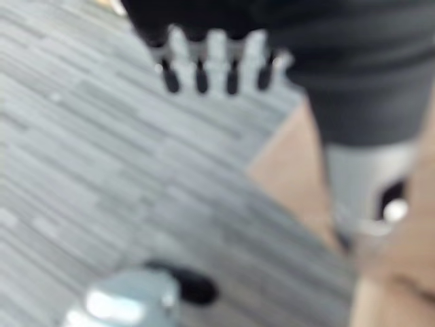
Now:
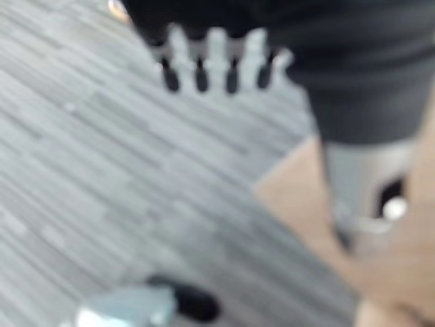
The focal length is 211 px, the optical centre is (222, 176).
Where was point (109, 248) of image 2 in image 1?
[103, 237]
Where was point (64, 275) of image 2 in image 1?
[58, 265]
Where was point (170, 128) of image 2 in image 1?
[160, 114]
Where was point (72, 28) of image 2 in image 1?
[55, 17]
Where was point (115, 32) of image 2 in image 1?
[99, 19]
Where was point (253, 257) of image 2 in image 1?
[249, 238]
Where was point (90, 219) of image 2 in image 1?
[82, 209]
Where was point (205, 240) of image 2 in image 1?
[201, 224]
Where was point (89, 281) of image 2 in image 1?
[84, 269]
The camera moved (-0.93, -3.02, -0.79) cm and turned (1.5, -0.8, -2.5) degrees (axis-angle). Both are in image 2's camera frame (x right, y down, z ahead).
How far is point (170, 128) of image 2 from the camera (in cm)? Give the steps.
In image 1: (160, 114)
Lens distortion: small
With the camera's turn undone = (160, 114) rotated by (-1.5, 0.8, 2.5) degrees = (166, 118)
Parallax in y = 118 − 128 = -10 px
Pixels from centre = 118 − 176 = -58 px
Depth = (focal length × move down − pixels from centre × move ahead) / parallax = (211 × (-3.02) − (-58) × (-0.79)) / (-10) = (-637.22 − 45.82) / (-10) = -683.04 / (-10) = 68.3 cm
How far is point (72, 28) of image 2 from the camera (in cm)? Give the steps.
In image 1: (55, 17)
Lens distortion: small
With the camera's turn undone = (55, 17) rotated by (-1.5, 0.8, 2.5) degrees = (70, 20)
Parallax in y = 20 − 28 = -8 px, too small to triangulate
Estimated depth ≈ 80.9 cm
